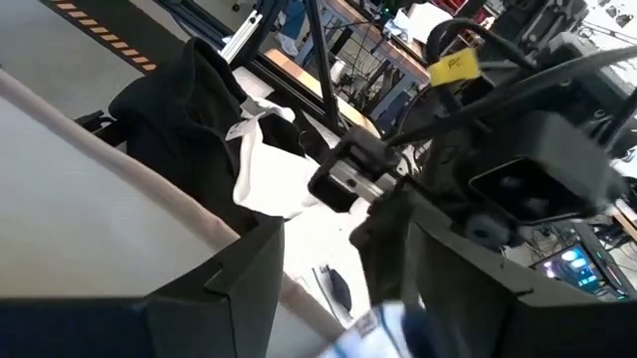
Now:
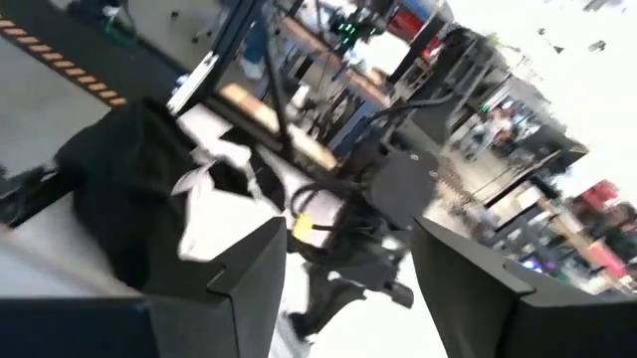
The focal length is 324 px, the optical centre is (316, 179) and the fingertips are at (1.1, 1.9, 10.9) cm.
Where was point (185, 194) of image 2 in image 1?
[239, 140]
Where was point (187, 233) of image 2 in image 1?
[240, 180]
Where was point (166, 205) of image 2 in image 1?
[220, 149]
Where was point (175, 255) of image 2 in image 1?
[228, 200]
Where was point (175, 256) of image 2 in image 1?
[228, 201]
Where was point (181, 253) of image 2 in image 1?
[234, 199]
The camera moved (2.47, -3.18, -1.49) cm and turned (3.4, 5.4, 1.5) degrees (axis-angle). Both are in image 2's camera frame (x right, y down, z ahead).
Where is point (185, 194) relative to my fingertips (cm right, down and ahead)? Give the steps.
In image 1: (239, 140)
Lens distortion: small
Without the rotation = (239, 140) rotated by (-3.4, -5.4, -1.5) degrees = (206, 161)
Disparity in y = 161 - 194 = -33 px
Pixels from centre = 161 - 179 = -18 px
Depth = (focal length · move down - pixels from centre · move ahead) / disparity = (324 · (-3.18) - (-18) · (-1.49)) / (-33) = (-1030.32 - 26.82) / (-33) = -1057.14 / (-33) = 32.0 cm
Right of the camera = (x - centre x) · depth / focal length = (185 - 316) · 32.0 / 324 = -12.9 cm
Down from the camera = (y - centre y) · depth / focal length = (194 - 179) · 32.0 / 324 = 1.5 cm
Offset = (right, down, depth) - fingertips = (-12.9, 1.5, 32.0) - (1.1, 1.9, 10.9) = (-14.0, -0.4, 21.1) cm
Between the fingers? no
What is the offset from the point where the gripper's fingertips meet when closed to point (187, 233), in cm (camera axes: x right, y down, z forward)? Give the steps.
In image 1: (240, 180)
Lens distortion: small
Without the rotation = (240, 180) rotated by (-3.4, -5.4, -1.5) degrees = (207, 202)
Disparity in y = 202 - 233 = -31 px
Pixels from centre = 202 - 179 = 23 px
Depth = (focal length · move down - pixels from centre · move ahead) / disparity = (324 · (-3.18) - 23 · (-1.49)) / (-31) = (-1030.32 - (-34.27)) / (-31) = -996.05 / (-31) = 32.1 cm
Right of the camera = (x - centre x) · depth / focal length = (187 - 316) · 32.1 / 324 = -12.8 cm
Down from the camera = (y - centre y) · depth / focal length = (233 - 179) · 32.1 / 324 = 5.4 cm
Offset = (right, down, depth) - fingertips = (-12.8, 5.4, 32.1) - (1.1, 1.9, 10.9) = (-13.9, 3.5, 21.2) cm
Between the fingers? no
